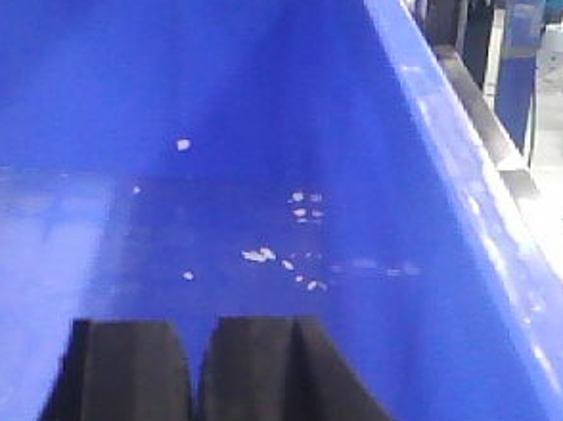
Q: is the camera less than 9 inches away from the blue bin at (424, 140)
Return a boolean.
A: false
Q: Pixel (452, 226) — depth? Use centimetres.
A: 25.6 centimetres
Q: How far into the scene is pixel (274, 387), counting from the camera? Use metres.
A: 0.100 metres
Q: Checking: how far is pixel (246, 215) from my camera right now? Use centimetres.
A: 58.1 centimetres
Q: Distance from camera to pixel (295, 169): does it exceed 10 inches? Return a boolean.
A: true
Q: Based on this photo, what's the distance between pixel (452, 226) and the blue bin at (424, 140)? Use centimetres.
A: 4.8 centimetres
